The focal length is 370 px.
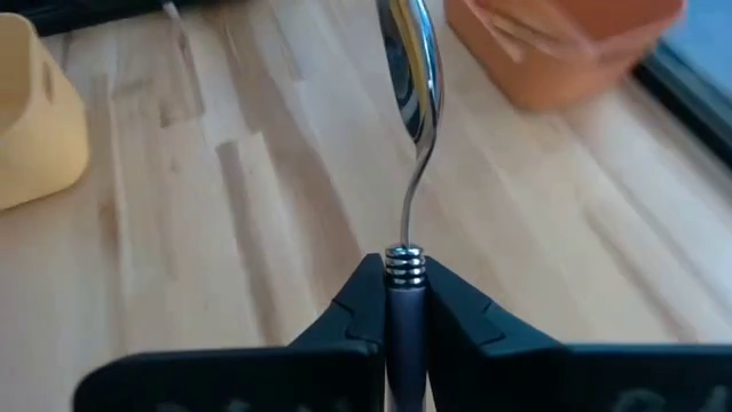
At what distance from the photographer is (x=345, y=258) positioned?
0.288 metres

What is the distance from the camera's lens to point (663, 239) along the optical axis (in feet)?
0.941

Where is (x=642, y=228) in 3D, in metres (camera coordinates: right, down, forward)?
(0.223, 0.018, 0.292)

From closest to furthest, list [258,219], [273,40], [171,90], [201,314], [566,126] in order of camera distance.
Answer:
1. [201,314]
2. [258,219]
3. [566,126]
4. [171,90]
5. [273,40]

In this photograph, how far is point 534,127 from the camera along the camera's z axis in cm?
34.2

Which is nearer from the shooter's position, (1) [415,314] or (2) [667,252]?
(1) [415,314]

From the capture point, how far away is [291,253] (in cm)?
29.1

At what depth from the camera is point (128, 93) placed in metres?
0.375

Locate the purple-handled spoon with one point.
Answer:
(409, 69)

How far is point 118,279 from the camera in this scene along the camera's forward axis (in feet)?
0.933

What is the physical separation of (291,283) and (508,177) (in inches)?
7.87

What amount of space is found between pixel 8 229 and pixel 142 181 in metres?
0.108

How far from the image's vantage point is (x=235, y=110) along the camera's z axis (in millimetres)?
361

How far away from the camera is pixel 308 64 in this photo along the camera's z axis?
38.7 centimetres

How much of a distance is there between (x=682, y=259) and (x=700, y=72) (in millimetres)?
203

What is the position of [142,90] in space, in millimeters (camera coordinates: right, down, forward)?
(-226, -116, 376)

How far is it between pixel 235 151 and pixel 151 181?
2.96 inches

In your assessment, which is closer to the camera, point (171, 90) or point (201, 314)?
point (201, 314)
